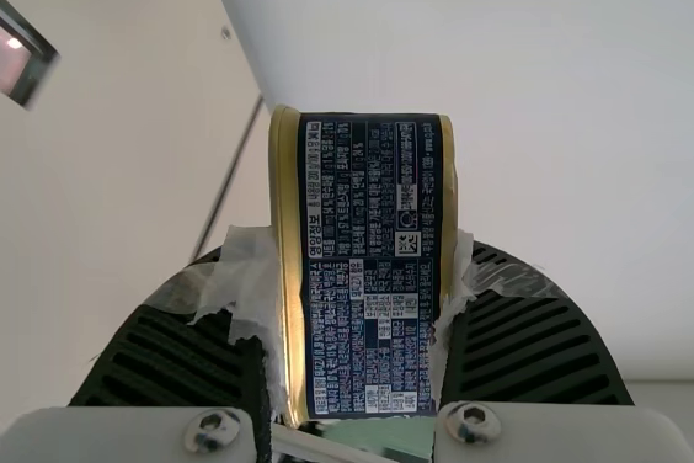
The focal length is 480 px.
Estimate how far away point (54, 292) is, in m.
0.441
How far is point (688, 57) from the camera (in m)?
0.524
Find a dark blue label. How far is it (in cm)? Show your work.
Location: (370, 177)
Opposite edges: (370, 116), (370, 414)
Size in pixels = 414 − 116 = 298 px
Real size ≈ 7.6 cm
Distance = focal length × real size ÷ size in pixels = 480 × 7.6 ÷ 298 = 12.2 cm
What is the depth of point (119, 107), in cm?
45.3
